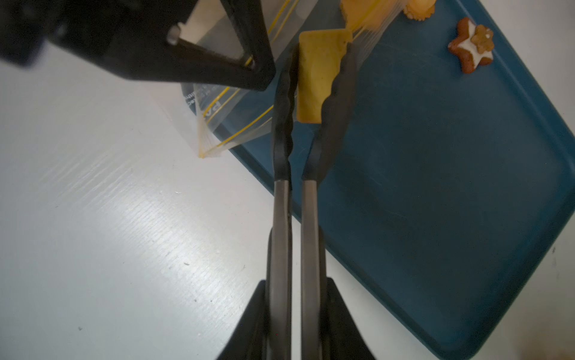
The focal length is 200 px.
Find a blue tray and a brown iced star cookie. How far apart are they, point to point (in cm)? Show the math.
Blue tray: at (448, 188), depth ~ 21.1 cm
Brown iced star cookie: at (472, 46), depth ~ 20.1 cm
Difference in the image plane ~ 13.3 cm
Depth difference = 21.1 - 20.1 = 1.0 cm
Total distance = sqrt(difference in the image plane**2 + depth difference**2) = sqrt(13.3**2 + 1.0**2) = 13.3 cm
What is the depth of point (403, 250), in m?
0.203
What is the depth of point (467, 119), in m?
0.214
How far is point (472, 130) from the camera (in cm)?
21.5
